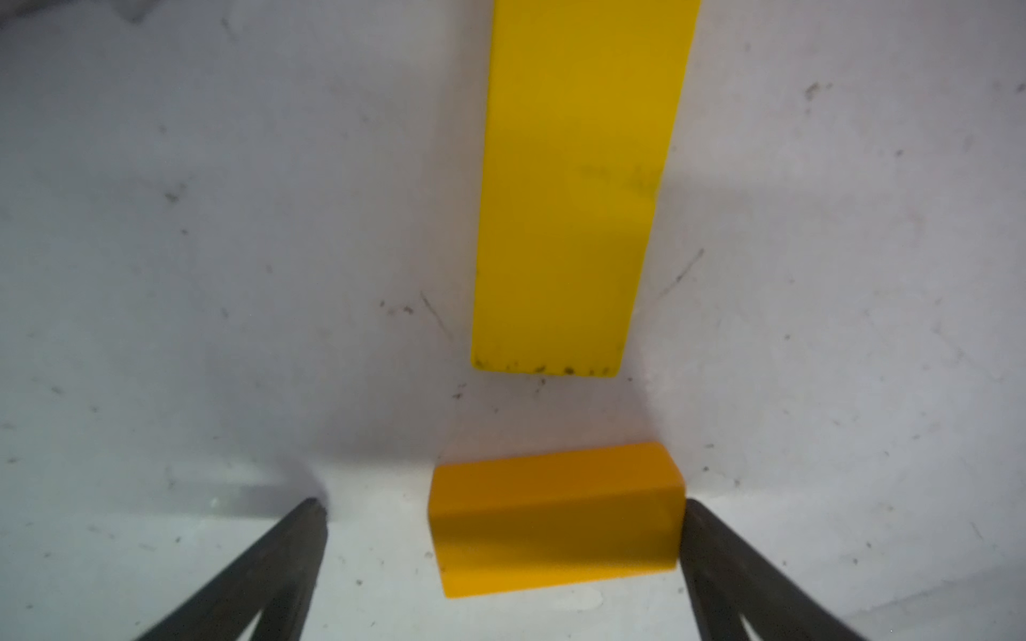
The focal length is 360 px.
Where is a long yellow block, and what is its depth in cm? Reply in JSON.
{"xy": [589, 61], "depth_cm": 5.3}
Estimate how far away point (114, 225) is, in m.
0.071
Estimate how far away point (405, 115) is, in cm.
6.6
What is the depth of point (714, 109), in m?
0.069
